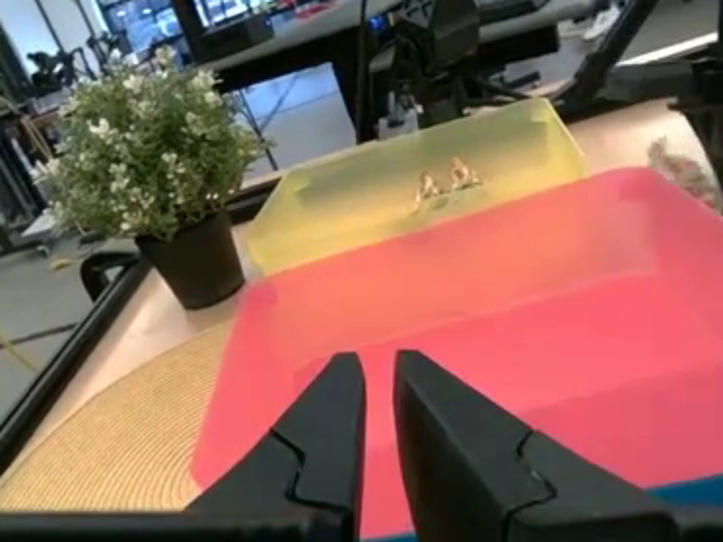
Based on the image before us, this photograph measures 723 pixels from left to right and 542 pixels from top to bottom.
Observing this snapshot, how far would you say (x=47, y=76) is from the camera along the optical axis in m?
4.17

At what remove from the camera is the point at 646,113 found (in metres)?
0.66

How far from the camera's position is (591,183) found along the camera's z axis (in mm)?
393

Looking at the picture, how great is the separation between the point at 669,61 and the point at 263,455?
78.3 cm

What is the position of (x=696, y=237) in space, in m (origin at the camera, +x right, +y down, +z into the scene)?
(0.173, -0.017, 0.339)

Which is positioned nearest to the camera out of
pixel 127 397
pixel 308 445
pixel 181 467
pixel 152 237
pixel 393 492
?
pixel 308 445

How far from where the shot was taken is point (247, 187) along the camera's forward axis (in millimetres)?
836

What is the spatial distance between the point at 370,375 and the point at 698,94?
0.917 feet

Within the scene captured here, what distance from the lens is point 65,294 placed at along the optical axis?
3.42 metres

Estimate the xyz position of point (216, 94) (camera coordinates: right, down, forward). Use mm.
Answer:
(-123, -149, 520)

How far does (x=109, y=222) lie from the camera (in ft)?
1.64

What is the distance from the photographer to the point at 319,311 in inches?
16.74

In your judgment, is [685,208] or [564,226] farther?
[564,226]

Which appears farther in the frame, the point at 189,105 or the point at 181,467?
the point at 189,105

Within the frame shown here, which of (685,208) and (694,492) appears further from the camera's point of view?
(685,208)

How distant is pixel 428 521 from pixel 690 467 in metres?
0.22

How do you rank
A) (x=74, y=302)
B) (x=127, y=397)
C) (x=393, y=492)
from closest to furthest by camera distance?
(x=393, y=492) → (x=127, y=397) → (x=74, y=302)

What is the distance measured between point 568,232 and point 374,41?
30.36 inches

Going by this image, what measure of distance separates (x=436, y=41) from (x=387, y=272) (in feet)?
1.05

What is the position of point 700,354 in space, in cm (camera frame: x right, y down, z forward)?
(17.4, 4.3, 33.7)

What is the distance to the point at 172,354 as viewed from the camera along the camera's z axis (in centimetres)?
51.7

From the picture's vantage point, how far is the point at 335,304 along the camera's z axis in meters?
0.42

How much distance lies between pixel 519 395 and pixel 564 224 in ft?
0.39
